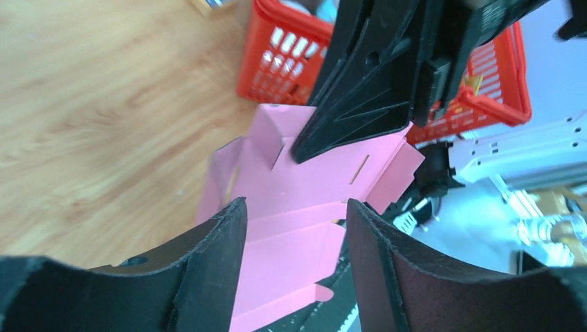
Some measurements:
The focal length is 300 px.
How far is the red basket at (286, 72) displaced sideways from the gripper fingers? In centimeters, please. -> Probably 1.8 centimeters to the left.
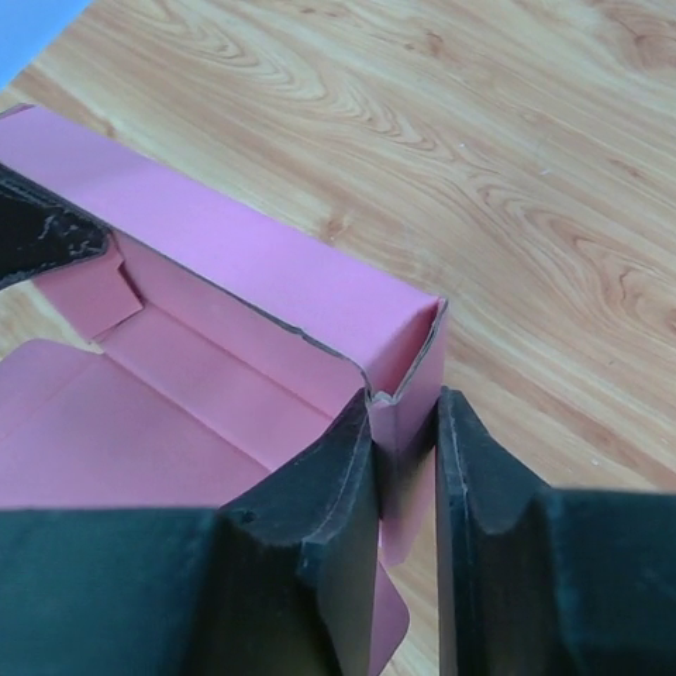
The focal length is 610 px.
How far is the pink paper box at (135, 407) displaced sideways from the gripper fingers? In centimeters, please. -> Probably 7.9 centimeters to the left.
